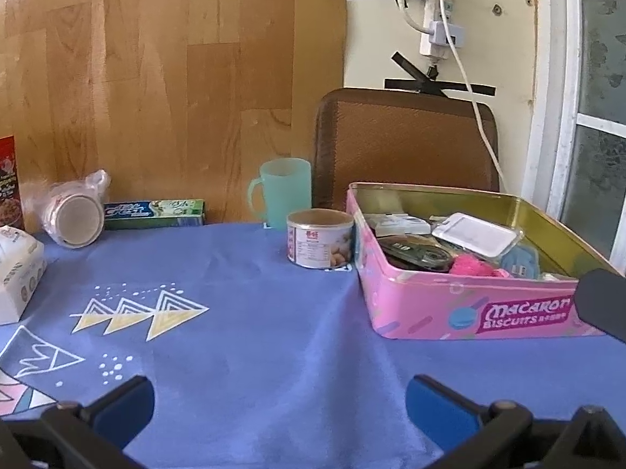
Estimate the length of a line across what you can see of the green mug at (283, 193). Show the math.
Real span ≈ 9.5 cm
Edges: (247, 193), (310, 193)
Apparent span = 310 - 247 = 63 px
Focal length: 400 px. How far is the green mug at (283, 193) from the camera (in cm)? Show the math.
Depth = focal length * real span / apparent span = 400 * 9.5 / 63 = 60.3 cm
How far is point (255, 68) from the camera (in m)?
0.57
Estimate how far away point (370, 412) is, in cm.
26.6
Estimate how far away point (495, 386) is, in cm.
28.4
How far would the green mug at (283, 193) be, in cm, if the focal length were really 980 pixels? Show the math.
Depth = focal length * real span / apparent span = 980 * 9.5 / 63 = 147.8 cm
